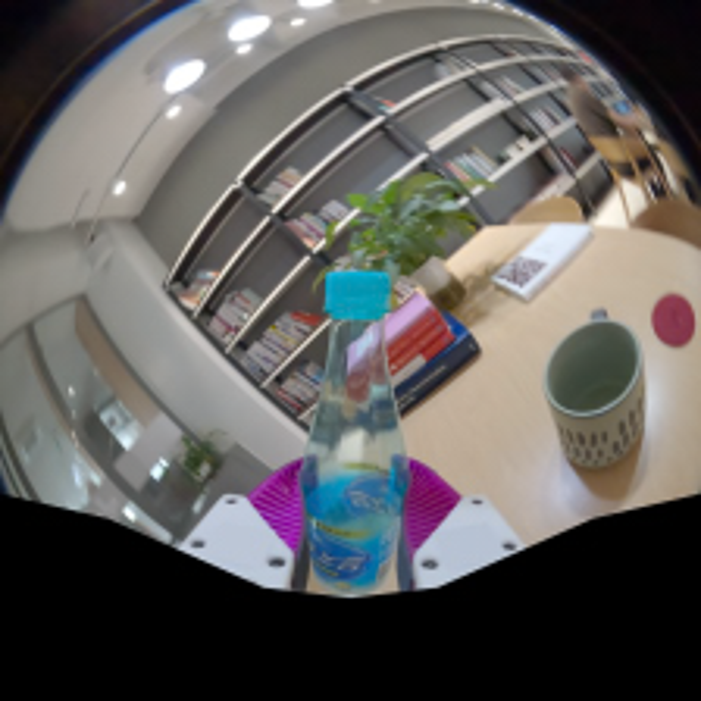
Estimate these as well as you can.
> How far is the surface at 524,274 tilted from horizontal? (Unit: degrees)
2
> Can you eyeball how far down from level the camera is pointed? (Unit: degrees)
12
